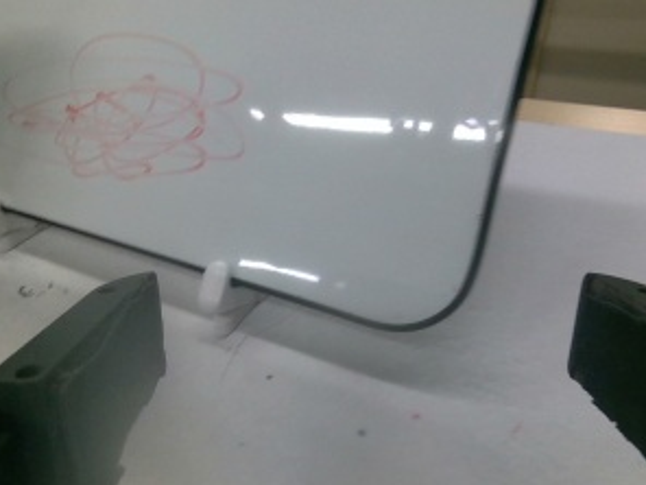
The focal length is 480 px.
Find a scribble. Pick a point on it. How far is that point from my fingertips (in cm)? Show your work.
Where the fingertips would meet: at (359, 289), depth ~ 11.2 cm
Scribble: at (129, 121), depth ~ 24.1 cm
Ahead = object depth - fingertip depth = 24.1 - 11.2 = 12.9 cm
Right of the fingertips ~ -10.7 cm
Down from the fingertips ~ -7.8 cm
Straight-line distance = sqrt(ahead**2 + right**2 + down**2) = sqrt(12.9**2 + (-10.7)**2 + (-7.8)**2) = 18.5 cm
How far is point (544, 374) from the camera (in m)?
0.193
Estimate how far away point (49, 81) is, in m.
0.267
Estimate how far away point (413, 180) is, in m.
0.183
